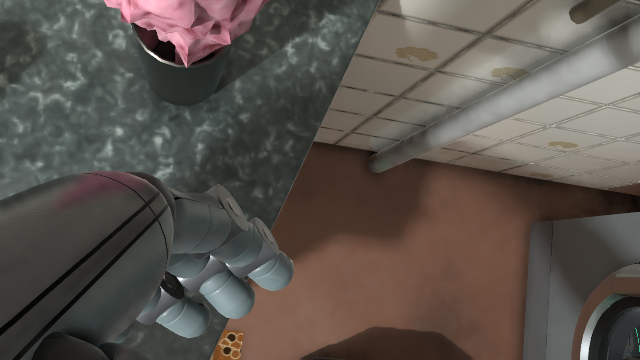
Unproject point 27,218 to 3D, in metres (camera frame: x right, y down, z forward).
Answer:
(-0.048, 0.006, 0.098)

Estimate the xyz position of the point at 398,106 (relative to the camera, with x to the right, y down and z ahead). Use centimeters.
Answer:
(14.7, -13.7, 111.9)

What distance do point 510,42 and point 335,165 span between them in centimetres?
76.4

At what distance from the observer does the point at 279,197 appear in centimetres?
57.9

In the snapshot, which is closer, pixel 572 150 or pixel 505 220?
pixel 572 150

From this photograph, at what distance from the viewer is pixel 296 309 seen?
56.44 inches

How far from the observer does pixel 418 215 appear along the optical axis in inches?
60.55

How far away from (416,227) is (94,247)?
1463 mm

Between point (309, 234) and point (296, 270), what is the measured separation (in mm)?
93

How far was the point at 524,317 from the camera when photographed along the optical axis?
1571 mm

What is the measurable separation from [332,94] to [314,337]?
951 millimetres

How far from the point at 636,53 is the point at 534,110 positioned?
0.40m

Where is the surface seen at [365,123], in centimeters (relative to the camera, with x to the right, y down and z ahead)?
(9.6, -12.0, 126.8)

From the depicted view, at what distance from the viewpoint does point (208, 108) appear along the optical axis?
574 mm

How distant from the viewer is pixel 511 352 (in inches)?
61.01

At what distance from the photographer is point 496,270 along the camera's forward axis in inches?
61.79

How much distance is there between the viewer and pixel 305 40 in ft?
1.99

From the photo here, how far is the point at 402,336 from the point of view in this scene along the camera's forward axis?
1.49 meters

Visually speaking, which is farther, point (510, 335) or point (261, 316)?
point (510, 335)

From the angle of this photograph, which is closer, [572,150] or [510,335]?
[572,150]

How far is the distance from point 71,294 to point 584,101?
101.2 cm

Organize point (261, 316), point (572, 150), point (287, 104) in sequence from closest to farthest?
point (287, 104)
point (572, 150)
point (261, 316)

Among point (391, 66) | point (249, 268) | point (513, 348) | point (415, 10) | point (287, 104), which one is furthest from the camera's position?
point (513, 348)
